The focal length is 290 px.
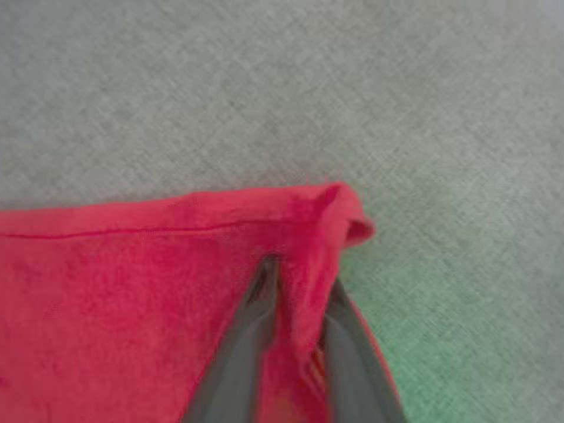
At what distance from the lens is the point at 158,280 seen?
10.3cm

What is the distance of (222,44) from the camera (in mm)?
108

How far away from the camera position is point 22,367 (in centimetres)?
9.8

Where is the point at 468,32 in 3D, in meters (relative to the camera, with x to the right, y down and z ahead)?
(0.076, -0.073, 0.115)

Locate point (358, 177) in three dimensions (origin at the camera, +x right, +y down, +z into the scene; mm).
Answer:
(29, -13, 111)

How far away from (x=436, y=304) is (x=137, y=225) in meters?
0.116

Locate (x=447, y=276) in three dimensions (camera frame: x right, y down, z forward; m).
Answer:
(0.064, 0.025, 0.112)

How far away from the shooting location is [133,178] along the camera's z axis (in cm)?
10.5

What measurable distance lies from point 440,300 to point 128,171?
127 millimetres

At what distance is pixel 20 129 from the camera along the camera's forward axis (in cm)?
10.1

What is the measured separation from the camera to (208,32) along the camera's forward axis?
10.8cm

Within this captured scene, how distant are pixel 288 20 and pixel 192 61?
4.1 centimetres

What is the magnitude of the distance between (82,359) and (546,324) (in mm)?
177

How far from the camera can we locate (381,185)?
11.2cm

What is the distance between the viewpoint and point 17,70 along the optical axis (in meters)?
0.101

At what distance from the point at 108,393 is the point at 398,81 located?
0.156 meters

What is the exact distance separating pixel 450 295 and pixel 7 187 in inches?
6.64

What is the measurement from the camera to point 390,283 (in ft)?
0.363
